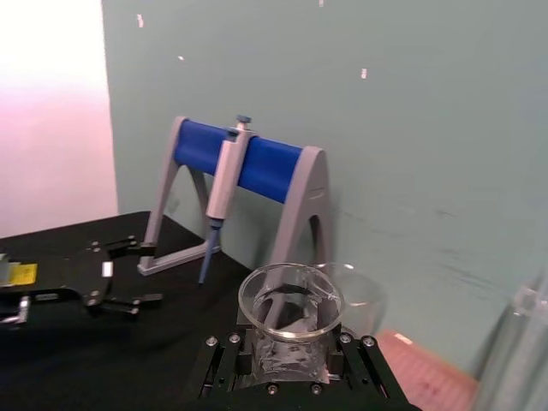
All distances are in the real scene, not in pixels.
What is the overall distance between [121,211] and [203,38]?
0.688m

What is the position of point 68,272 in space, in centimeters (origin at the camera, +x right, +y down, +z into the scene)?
(-21.5, 7.1, 35.4)

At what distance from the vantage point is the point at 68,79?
910mm

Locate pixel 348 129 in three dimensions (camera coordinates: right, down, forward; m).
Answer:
(0.102, -0.101, 0.446)

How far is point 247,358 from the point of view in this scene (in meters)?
0.138

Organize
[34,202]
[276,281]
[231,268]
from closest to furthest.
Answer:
[276,281] < [231,268] < [34,202]

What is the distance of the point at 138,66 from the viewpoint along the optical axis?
0.832m

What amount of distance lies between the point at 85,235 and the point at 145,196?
25.0 cm

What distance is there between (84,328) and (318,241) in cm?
34.2

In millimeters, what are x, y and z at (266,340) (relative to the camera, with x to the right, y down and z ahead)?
(-2, 56, 140)

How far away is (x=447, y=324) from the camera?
0.397 metres

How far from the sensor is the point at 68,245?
2.193 feet

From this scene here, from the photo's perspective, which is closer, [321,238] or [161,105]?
[321,238]

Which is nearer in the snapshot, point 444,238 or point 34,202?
point 444,238

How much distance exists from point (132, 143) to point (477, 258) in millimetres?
877

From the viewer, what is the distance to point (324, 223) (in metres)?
0.431

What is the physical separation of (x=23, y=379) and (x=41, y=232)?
16.06 inches

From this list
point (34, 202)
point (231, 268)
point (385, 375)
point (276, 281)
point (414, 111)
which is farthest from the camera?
point (34, 202)

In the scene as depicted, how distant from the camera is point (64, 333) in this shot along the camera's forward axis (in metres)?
0.446

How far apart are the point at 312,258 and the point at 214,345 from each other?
41.0 cm

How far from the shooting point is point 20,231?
94.7cm

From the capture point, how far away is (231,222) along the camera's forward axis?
67.5 centimetres
